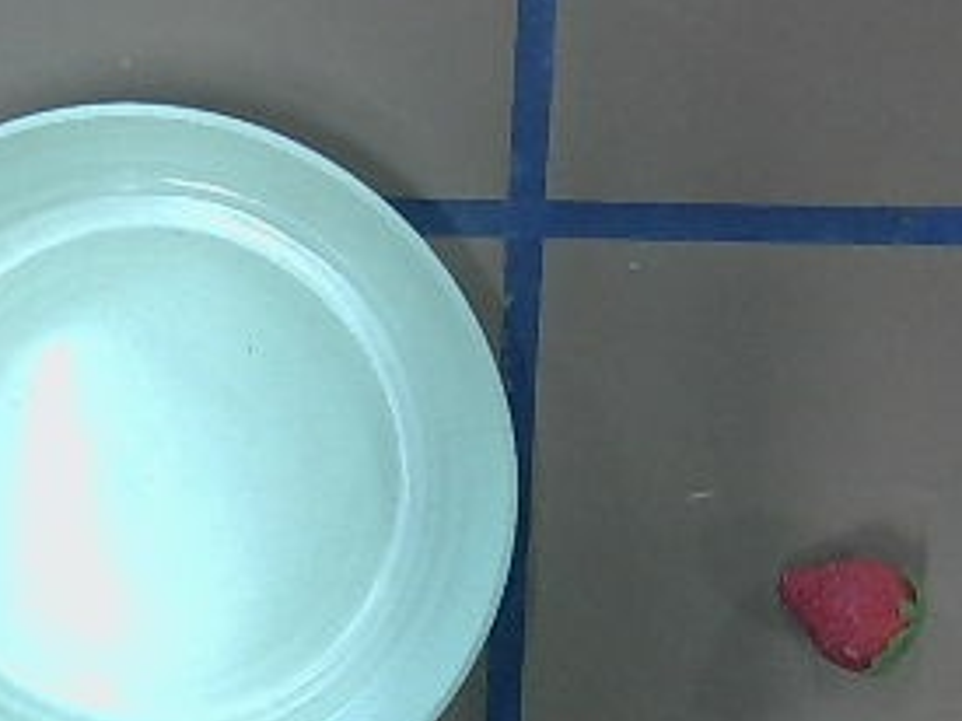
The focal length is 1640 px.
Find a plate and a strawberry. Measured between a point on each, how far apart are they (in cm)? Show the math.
Plate: pixel (138, 453), depth ≈ 43.8 cm
Strawberry: pixel (855, 603), depth ≈ 42.5 cm
Gap in the image plane ≈ 19.2 cm
Depth gap = 43.8 - 42.5 = 1.3 cm
Distance = √(gap in the image plane² + depth gap²) = √(19.2² + 1.3²) = 19.2 cm
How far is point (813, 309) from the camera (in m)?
0.433
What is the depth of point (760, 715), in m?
0.456
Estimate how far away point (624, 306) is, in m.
0.433
